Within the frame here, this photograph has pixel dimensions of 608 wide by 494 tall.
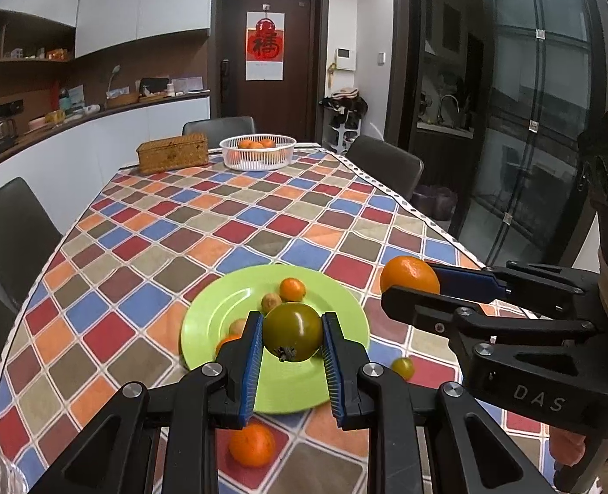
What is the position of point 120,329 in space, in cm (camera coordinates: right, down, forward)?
(-24.3, 10.9, 28.4)

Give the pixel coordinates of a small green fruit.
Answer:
(403, 366)

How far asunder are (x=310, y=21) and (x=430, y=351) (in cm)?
260.5

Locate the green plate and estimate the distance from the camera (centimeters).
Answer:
(212, 325), 29.8 centimeters

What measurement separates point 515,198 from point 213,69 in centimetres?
218.0

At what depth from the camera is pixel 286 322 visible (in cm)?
10.5

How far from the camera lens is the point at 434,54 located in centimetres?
178.4

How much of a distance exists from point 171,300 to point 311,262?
0.22 meters

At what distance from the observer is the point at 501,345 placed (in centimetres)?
7.1

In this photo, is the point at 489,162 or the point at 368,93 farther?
the point at 368,93

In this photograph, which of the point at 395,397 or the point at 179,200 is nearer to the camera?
the point at 395,397

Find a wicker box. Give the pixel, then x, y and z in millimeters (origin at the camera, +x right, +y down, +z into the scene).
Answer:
[172, 153], at (-440, -318, 791)

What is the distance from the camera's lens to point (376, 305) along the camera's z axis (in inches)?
14.13

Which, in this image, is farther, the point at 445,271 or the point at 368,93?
the point at 368,93

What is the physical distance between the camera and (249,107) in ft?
6.87

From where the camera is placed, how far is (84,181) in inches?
48.49

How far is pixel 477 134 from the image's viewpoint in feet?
3.76

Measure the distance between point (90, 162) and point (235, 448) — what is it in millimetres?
1900

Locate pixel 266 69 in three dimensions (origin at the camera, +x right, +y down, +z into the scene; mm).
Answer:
(-308, -1545, 1944)

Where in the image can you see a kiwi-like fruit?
(271, 302)

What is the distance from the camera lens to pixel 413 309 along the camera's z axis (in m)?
0.12

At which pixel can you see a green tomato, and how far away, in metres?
(292, 331), 0.103 metres
